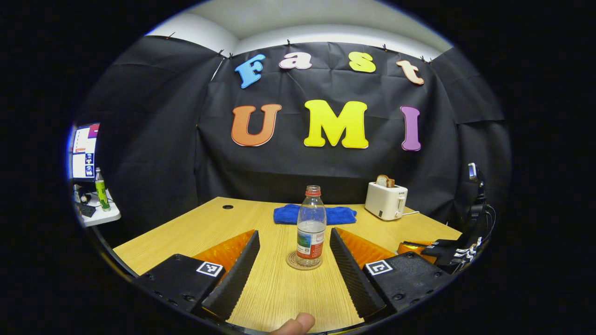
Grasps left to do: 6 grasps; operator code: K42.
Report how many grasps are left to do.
There are 6 grasps left to do.

Distance, the round cork coaster at (292, 260) to the spot at pixel (329, 155)? Roughly is fine. Say it as you would aloud.
Fifty-six centimetres.

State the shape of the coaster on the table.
The coaster is round.

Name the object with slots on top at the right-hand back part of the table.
It is a white toaster.

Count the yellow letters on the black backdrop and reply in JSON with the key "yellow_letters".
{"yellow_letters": 2}

Along the viewing direction, how far away is the pale wooden table at (200, 228)? Roughly is fine. Say it as you would aloud.
Thirty-seven centimetres.

